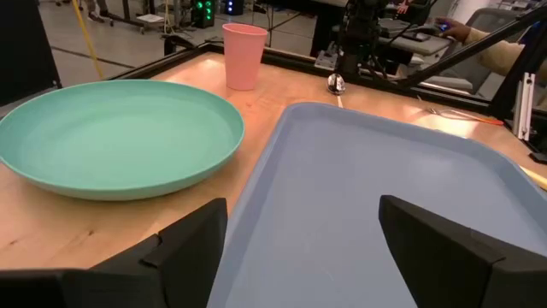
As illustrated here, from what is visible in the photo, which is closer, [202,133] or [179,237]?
[179,237]

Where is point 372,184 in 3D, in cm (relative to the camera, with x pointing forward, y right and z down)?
(35.2, 12.3, 3.5)

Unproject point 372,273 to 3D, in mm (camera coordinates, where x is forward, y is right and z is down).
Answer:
(243, 85, 103)

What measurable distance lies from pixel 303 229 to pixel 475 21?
2069 millimetres

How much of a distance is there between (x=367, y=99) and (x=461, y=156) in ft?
0.737

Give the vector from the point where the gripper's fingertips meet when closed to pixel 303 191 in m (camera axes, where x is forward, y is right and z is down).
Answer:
(0.210, 0.022, 0.020)

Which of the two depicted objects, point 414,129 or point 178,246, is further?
point 414,129

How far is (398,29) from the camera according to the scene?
1.019 meters

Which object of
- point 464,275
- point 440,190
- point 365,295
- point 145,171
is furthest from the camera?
point 440,190

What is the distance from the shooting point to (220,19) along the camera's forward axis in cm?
522.0

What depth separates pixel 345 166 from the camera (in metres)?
0.375

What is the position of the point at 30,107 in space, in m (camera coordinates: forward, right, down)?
(0.310, -0.278, -0.056)

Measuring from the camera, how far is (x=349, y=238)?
271 millimetres

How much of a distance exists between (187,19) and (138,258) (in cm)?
538.3

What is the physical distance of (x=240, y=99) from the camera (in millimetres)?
503

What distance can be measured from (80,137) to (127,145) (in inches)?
2.15

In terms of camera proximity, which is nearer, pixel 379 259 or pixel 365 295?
pixel 365 295

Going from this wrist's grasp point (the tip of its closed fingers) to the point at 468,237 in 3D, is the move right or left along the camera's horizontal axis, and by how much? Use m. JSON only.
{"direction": "right", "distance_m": 0.039}

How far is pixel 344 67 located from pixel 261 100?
27.7 centimetres

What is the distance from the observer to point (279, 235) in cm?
26.0

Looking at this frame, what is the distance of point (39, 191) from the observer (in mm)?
259

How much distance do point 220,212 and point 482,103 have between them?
78.0 centimetres

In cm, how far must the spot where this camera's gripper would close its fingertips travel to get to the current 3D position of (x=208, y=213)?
3.8

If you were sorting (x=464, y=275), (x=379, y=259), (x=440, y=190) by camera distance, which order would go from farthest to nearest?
(x=440, y=190) > (x=379, y=259) > (x=464, y=275)

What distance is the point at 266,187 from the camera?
30.2 centimetres

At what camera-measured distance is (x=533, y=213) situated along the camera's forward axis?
0.345 metres

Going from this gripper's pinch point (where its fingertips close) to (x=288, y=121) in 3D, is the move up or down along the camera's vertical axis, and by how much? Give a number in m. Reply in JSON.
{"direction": "up", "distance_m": 0.074}
